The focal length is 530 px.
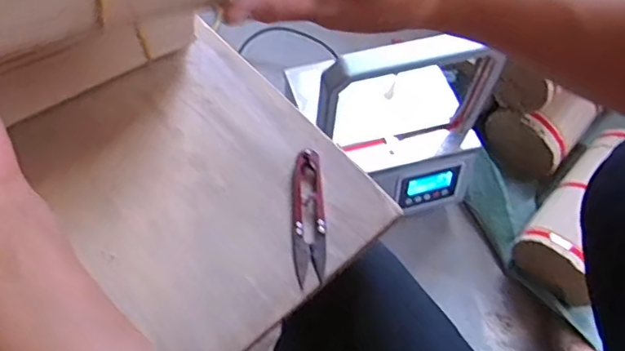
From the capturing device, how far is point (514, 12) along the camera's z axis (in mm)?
278

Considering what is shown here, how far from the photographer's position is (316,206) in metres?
0.385

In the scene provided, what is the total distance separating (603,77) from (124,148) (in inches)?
13.41

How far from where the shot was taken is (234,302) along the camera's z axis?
0.357 m

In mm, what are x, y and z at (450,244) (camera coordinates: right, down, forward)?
(244, 122, 929)

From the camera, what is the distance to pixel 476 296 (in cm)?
90.1

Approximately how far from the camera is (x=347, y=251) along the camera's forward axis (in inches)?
14.77

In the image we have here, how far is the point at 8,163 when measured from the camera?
9.66 inches

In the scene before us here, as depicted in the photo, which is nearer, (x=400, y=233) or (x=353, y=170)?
(x=353, y=170)

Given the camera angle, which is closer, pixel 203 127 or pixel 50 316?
pixel 50 316

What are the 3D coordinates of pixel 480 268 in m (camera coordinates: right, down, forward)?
(0.296, 0.163, 0.926)

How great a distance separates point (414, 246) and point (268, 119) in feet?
1.812

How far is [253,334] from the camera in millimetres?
347

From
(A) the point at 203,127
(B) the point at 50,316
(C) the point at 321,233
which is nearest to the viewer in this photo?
(B) the point at 50,316

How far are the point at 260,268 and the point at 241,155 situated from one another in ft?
0.314

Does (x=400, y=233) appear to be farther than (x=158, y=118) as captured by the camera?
Yes

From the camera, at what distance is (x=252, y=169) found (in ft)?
1.346

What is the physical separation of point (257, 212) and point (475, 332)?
61.3cm

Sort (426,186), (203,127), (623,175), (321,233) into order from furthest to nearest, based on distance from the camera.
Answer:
(426,186) > (623,175) > (203,127) > (321,233)

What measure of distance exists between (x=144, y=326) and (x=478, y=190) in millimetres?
737

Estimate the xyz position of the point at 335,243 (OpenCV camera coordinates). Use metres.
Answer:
(0.017, 0.049, 0.378)

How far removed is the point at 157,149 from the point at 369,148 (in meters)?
0.450

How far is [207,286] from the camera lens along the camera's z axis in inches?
14.28
